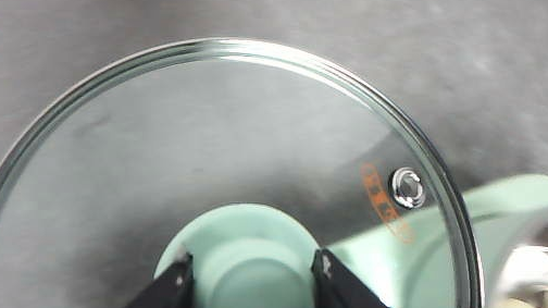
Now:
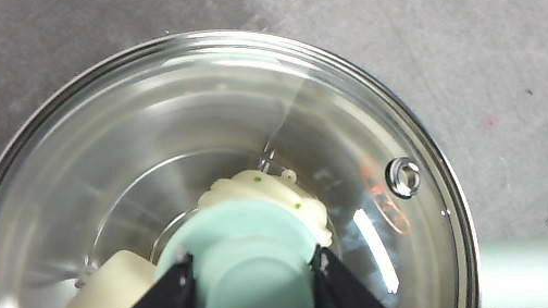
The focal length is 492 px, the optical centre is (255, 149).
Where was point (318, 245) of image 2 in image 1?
moved
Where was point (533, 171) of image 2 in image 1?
out of view
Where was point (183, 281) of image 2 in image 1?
on the gripper
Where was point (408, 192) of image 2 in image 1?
moved
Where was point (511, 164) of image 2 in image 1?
out of view
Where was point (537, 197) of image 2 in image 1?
out of view
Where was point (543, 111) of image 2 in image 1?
out of view
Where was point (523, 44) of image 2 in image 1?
out of view
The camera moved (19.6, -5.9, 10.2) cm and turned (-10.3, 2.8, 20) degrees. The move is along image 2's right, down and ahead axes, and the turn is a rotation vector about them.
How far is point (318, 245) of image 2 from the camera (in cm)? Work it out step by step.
Same point in image 1: it moved, so can't triangulate
Depth by eye ~ 12.2 cm
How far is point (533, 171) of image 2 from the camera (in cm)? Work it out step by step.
Same point in image 1: out of view, so can't triangulate
Depth by eye ~ 33.5 cm
